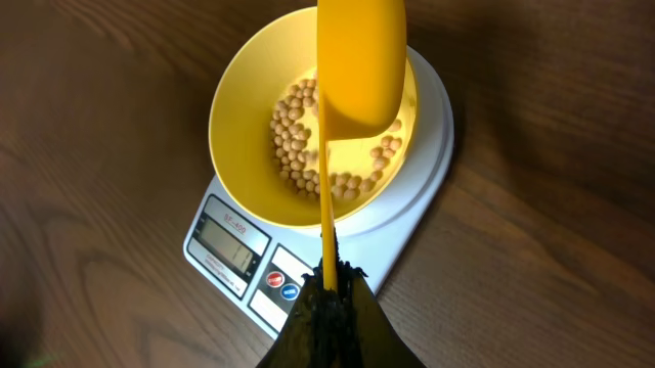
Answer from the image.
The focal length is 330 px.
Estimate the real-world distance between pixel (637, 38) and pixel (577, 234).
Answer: ~12.0 centimetres
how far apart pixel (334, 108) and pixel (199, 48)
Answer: ~26.0 centimetres
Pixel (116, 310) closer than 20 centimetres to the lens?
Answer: no
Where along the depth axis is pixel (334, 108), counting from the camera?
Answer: ~12.2 centimetres
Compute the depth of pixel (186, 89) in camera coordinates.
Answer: ~32.2 centimetres
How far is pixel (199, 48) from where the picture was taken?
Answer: ~32.4 centimetres
